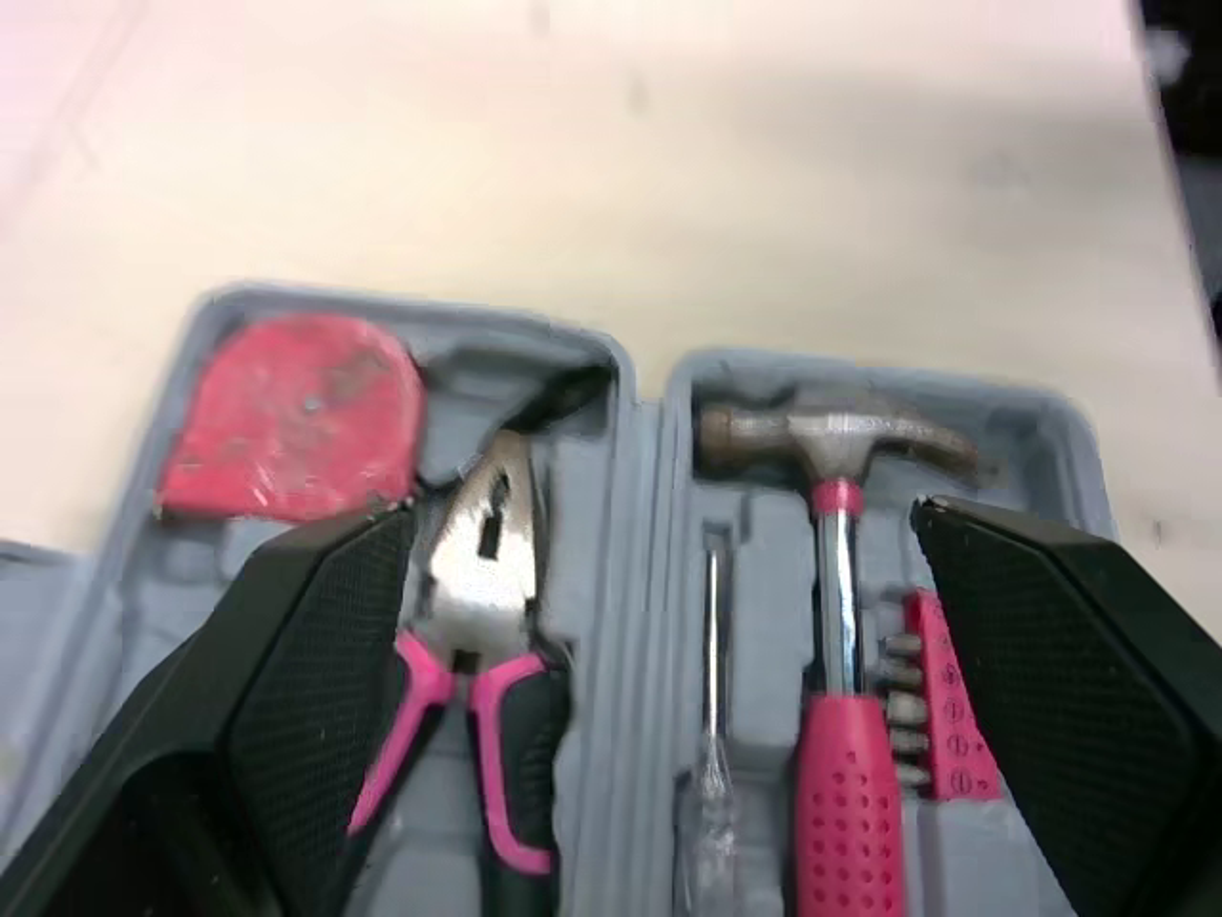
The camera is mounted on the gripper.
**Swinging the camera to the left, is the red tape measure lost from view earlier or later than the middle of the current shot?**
Later.

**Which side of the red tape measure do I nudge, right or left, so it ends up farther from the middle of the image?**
Right.

